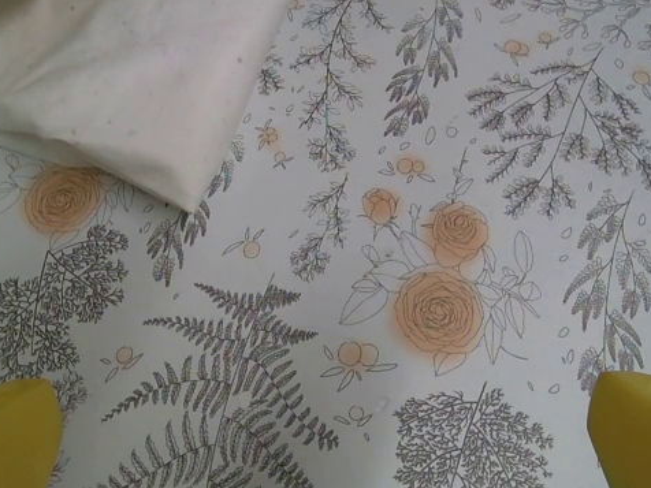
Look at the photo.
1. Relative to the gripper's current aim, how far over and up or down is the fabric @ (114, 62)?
That's 99mm to the left and 22mm up.
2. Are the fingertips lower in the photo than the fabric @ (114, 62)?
Yes.
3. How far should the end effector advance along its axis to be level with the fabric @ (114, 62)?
Approximately 192mm.
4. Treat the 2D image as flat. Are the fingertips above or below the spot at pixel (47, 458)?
The fingertips appear above the spot at pixel (47, 458) in the 2D image.
